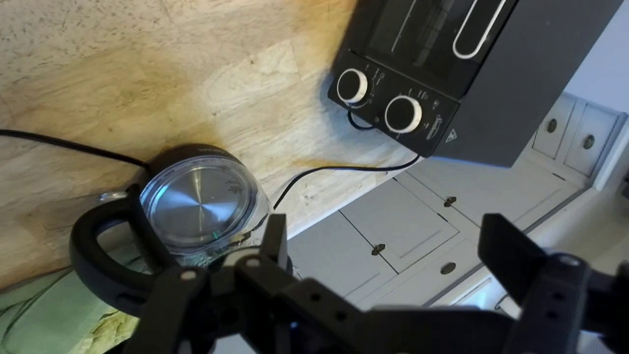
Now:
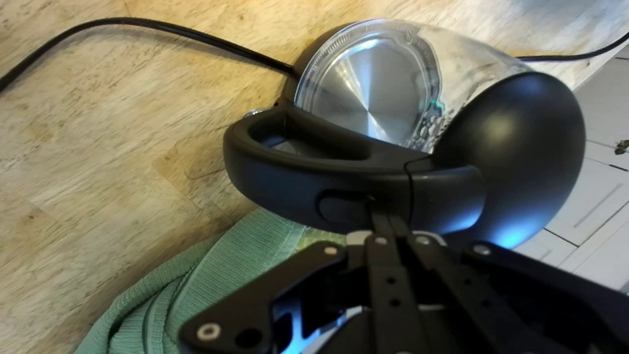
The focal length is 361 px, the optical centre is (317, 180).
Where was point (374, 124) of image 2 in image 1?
[200, 217]
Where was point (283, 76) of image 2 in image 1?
[140, 168]
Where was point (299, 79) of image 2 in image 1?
[145, 185]
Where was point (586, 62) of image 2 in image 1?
[385, 172]
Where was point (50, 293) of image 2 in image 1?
out of view
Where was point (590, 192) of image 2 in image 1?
[420, 232]
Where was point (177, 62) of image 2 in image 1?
[50, 153]
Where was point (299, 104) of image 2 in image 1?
[143, 198]
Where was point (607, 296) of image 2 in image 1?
on the gripper
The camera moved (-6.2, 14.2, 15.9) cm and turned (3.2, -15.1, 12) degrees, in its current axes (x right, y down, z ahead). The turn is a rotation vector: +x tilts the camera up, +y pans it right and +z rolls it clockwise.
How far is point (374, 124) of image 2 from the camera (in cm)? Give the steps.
Same point in image 1: (200, 217)
Lens distortion: small
With the camera's turn undone = (200, 217) rotated by (-3.2, 15.1, -12) degrees = (310, 248)
Parallax in y = 248 - 124 = 124 px
Pixels from centre = 248 - 180 = 68 px
Depth = (focal length * move down - pixels from centre * move ahead) / parallax = (361 * 14.2 - 68 * 15.9) / 124 = (5126.2 - 1081.2) / 124 = 4045 / 124 = 32.6 cm
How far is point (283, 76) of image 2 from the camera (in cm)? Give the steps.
Same point in image 1: (140, 168)
Lens distortion: small
With the camera's turn undone = (140, 168) rotated by (-3.2, 15.1, -12) degrees = (249, 213)
Parallax in y = 213 - 76 = 137 px
Pixels from centre = 213 - 180 = 33 px
Depth = (focal length * move down - pixels from centre * move ahead) / parallax = (361 * 14.2 - 33 * 15.9) / 137 = (5126.2 - 524.7) / 137 = 4601.5 / 137 = 33.6 cm
